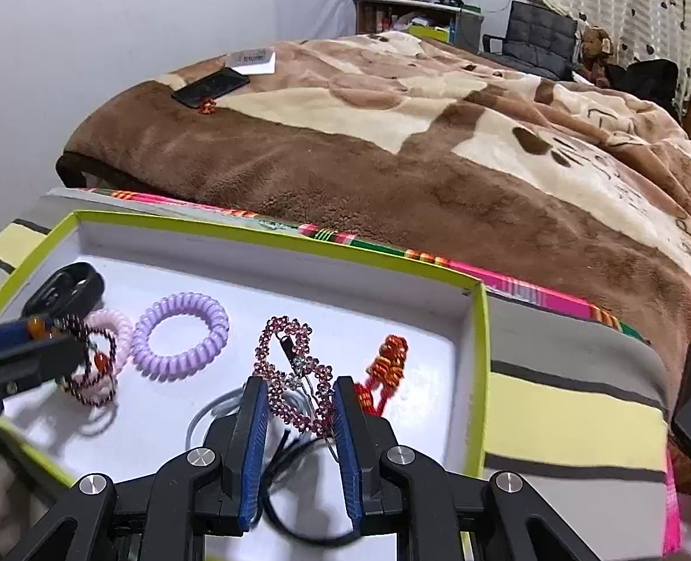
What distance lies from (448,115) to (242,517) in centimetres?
65.9

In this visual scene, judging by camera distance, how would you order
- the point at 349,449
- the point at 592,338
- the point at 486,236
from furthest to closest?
the point at 486,236 → the point at 592,338 → the point at 349,449

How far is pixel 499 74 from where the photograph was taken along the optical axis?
0.881 m

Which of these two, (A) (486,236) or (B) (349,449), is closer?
(B) (349,449)

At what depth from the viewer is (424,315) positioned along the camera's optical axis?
18.7 cm

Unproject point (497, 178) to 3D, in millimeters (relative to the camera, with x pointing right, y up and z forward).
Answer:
(209, 139, 445)

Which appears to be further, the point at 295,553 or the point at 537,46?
the point at 537,46

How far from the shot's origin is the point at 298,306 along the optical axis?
7.57 inches

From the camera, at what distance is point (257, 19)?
4.612 ft

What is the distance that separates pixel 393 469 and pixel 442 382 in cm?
9.9

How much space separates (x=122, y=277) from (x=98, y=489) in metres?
0.182

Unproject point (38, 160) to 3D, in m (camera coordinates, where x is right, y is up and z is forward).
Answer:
(-1.144, 0.491, 0.932)

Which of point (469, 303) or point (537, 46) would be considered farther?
point (537, 46)

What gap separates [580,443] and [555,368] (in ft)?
0.150

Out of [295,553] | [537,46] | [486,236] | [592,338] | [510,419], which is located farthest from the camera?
[537,46]

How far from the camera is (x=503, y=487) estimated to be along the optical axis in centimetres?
6.5

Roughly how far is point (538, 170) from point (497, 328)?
1.338 feet

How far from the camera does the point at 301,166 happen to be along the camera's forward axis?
399 millimetres

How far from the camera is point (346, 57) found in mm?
810

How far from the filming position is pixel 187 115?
1.800 ft

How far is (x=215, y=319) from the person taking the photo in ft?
0.571

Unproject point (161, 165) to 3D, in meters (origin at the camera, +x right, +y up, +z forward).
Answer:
(-0.266, 0.176, 0.463)

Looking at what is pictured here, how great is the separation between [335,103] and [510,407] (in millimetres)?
581
